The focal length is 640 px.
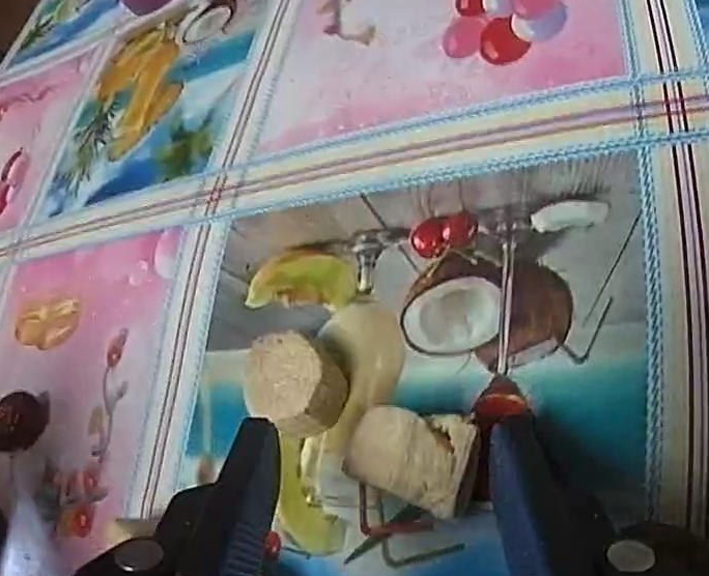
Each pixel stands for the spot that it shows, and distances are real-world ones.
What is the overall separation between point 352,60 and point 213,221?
0.236 ft

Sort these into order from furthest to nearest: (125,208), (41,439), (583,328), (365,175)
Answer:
1. (125,208)
2. (41,439)
3. (365,175)
4. (583,328)

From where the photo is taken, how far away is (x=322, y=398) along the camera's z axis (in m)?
0.147

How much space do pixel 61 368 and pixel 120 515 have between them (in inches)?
2.88

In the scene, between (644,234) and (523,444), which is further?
(644,234)

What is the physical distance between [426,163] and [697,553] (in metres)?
0.122

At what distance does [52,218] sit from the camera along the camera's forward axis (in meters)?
0.280

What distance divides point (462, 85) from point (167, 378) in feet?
0.410

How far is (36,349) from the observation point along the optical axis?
0.792 ft

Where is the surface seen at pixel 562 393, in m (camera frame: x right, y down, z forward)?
(0.043, 0.022, 0.126)

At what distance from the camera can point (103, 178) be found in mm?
266

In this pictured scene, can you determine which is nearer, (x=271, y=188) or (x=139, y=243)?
(x=271, y=188)

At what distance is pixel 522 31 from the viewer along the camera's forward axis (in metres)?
0.173

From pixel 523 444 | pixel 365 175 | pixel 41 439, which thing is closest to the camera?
pixel 523 444

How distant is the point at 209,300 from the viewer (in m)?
0.195

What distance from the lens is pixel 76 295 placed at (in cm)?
23.9

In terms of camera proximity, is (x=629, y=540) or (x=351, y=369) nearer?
(x=629, y=540)

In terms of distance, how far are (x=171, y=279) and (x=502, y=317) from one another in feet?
0.385

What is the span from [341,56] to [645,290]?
0.136 metres

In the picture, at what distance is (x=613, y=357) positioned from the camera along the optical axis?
0.123 metres

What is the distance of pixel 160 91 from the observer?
0.273m

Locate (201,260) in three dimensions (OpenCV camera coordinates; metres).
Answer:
(-0.050, -0.009, 0.204)

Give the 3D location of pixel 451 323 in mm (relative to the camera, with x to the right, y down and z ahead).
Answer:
(22, 8, 147)
